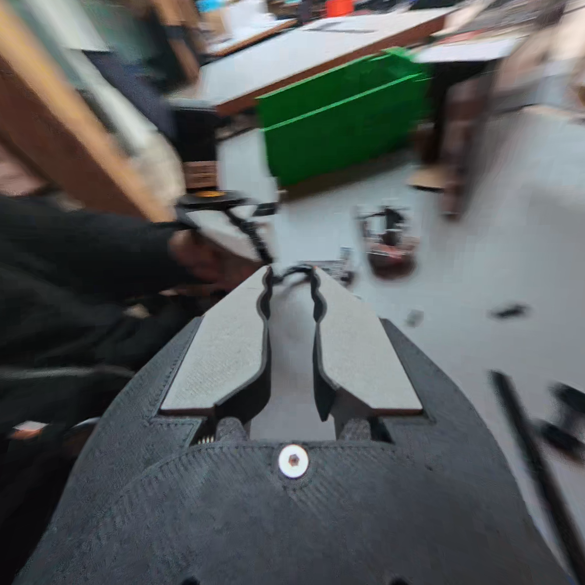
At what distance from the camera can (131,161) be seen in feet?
12.091

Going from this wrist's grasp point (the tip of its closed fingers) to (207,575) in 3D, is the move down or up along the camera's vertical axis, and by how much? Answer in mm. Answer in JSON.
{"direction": "down", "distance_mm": 56}

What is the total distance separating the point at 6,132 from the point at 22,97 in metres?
0.114

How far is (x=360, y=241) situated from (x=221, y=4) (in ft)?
19.407

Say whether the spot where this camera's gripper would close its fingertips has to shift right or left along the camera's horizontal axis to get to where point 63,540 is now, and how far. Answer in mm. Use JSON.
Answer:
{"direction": "left", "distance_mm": 39}

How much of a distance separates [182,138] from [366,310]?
0.246 meters

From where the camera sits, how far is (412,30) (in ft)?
2.187

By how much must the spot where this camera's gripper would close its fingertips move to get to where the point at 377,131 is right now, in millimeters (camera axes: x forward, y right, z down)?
(259, 142, -256)

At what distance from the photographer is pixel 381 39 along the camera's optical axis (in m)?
0.667

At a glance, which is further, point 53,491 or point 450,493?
point 53,491

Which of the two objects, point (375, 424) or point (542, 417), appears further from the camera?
point (542, 417)

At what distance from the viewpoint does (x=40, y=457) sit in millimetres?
206

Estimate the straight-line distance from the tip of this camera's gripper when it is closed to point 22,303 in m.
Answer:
0.310

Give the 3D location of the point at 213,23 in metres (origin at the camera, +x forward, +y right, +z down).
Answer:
(3.161, -1.022, -3.459)

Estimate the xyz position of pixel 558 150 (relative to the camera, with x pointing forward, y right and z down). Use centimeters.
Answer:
(32.9, 35.7, -19.1)

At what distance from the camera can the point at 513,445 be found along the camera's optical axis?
166 millimetres

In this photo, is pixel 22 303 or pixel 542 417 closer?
pixel 542 417

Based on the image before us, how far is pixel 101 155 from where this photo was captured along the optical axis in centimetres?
79.3

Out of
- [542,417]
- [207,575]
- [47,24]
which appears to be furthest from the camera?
[47,24]

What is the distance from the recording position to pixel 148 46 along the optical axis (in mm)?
4481

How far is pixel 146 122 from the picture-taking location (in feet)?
3.316

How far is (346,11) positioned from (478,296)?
5119 mm

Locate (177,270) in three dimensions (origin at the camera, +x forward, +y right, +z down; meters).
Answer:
(0.332, -0.156, -0.030)

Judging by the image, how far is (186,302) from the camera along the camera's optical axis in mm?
338

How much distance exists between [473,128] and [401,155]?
8.01 inches

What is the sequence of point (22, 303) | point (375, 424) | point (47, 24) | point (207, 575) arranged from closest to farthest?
1. point (207, 575)
2. point (375, 424)
3. point (22, 303)
4. point (47, 24)

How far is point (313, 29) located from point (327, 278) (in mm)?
1690
